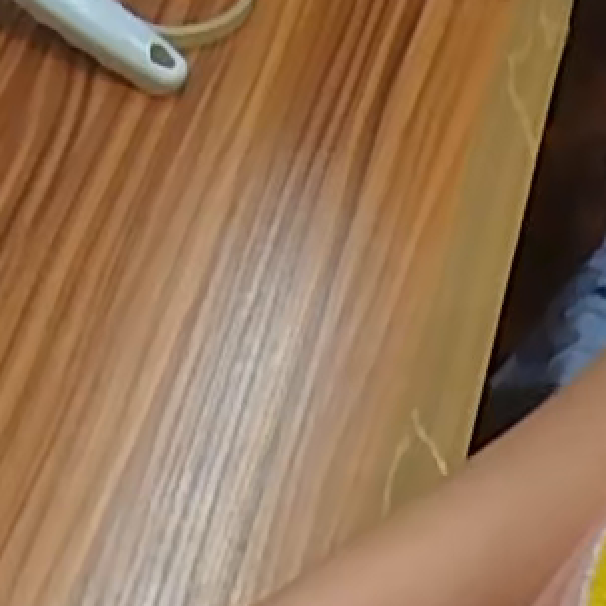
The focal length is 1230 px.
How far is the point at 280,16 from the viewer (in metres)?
0.648

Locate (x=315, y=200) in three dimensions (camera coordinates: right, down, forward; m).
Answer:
(0.006, -0.050, 0.592)

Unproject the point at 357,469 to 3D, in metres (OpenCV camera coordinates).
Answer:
(0.023, 0.068, 0.516)

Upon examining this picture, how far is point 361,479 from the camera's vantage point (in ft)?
1.685

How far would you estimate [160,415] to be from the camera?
52.5 cm

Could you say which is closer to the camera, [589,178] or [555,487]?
[555,487]

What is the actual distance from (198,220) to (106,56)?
99 millimetres

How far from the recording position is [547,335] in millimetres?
1140

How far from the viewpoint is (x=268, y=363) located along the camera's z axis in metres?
0.541

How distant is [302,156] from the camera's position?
60.6 cm

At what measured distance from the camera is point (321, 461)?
0.517 metres

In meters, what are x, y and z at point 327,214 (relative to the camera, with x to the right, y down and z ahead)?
(0.012, -0.042, 0.586)

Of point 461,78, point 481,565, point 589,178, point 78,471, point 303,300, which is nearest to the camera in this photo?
point 481,565

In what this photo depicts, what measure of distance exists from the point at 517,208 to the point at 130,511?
0.775 ft

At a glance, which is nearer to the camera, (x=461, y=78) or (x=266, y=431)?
(x=266, y=431)

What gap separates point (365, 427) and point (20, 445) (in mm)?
143

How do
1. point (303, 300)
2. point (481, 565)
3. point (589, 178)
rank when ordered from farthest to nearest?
point (589, 178) > point (303, 300) > point (481, 565)

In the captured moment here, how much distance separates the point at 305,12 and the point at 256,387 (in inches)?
8.88

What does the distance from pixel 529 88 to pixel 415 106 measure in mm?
60

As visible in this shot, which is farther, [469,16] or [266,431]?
[469,16]

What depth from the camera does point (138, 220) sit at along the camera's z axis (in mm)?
578

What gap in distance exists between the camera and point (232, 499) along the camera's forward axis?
50.5cm

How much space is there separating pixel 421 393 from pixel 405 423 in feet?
0.053
